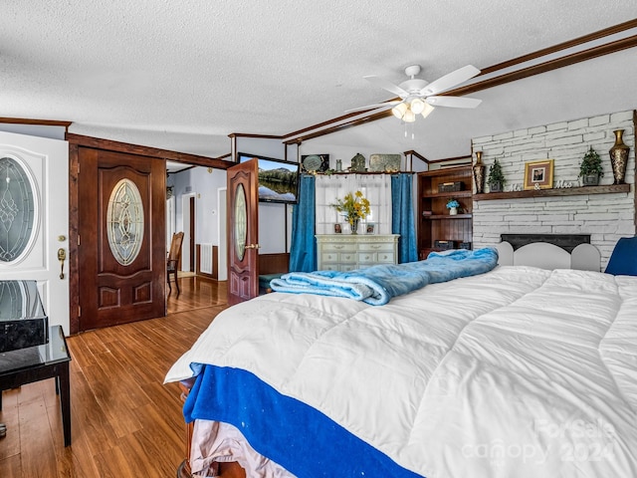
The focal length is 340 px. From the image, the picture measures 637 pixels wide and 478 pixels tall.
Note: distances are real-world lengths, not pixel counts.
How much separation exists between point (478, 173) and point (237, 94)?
355cm

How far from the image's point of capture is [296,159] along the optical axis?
5875 millimetres

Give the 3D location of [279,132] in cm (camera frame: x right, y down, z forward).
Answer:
(-62, -166, 535)

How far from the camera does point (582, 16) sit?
2.49m

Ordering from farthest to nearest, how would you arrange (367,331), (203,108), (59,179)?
1. (203,108)
2. (59,179)
3. (367,331)

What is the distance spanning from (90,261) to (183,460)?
2.78 meters

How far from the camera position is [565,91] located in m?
3.77

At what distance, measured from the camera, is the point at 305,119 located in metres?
4.73

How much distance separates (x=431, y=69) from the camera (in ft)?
10.5

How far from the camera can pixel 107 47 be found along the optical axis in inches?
104

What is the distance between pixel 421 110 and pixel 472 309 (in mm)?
2335

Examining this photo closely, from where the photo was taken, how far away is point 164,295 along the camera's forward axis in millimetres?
4199

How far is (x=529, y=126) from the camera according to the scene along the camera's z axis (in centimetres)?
463

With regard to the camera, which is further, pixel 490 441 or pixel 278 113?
pixel 278 113

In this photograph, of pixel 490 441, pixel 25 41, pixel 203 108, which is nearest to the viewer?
pixel 490 441

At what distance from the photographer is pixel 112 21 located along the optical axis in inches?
92.0

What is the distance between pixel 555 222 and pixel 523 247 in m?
0.50

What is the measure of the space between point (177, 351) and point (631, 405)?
10.2ft

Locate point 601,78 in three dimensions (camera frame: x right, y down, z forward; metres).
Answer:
(2.88, -1.63, 3.47)

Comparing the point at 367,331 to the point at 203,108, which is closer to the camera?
the point at 367,331

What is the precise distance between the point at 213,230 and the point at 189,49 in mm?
4877

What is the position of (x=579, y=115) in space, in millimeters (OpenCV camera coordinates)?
(3181, -1509, 4160)

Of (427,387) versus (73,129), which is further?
(73,129)
